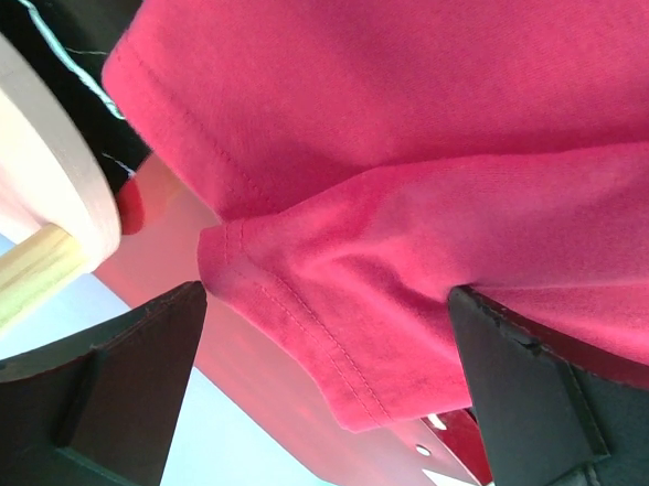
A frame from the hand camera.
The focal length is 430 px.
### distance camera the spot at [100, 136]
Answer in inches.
approx. 8in

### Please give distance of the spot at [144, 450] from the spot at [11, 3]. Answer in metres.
approx. 0.18m

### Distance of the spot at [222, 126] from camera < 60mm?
no

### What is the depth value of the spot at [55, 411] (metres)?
approx. 0.07m

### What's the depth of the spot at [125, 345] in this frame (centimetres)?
approx. 9cm

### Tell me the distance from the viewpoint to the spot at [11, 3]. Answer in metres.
approx. 0.17m

